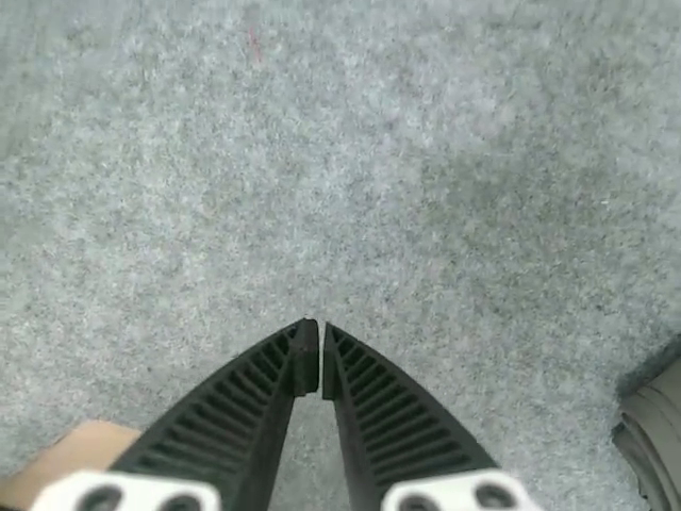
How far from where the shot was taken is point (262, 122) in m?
0.215

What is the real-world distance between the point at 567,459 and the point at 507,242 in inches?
5.03

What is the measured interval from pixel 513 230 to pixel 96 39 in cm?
20.5

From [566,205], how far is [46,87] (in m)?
0.241

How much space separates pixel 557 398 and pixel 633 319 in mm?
57

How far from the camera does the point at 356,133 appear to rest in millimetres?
219

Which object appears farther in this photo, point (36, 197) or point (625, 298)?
point (625, 298)

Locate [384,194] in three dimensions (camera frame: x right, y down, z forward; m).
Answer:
(0.016, -0.029, 0.226)

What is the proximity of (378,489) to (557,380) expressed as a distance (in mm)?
205

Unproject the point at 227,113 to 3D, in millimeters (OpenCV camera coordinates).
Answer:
(-55, -63, 213)

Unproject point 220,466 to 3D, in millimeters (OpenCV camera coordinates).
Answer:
(-22, 36, 81)

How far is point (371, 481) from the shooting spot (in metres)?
0.080

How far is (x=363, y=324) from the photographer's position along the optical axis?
236 mm

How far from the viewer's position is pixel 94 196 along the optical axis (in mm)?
214

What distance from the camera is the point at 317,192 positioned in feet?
0.732

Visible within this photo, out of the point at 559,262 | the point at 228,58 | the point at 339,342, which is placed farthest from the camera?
the point at 559,262

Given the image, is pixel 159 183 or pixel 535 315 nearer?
pixel 159 183

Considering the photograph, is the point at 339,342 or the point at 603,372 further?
the point at 603,372

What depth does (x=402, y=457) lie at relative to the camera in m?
0.085

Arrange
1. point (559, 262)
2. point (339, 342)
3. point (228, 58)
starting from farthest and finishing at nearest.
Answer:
point (559, 262) → point (228, 58) → point (339, 342)

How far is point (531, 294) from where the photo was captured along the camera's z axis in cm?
24.2

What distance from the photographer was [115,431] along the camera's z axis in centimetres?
23.5

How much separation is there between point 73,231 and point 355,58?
5.81 inches
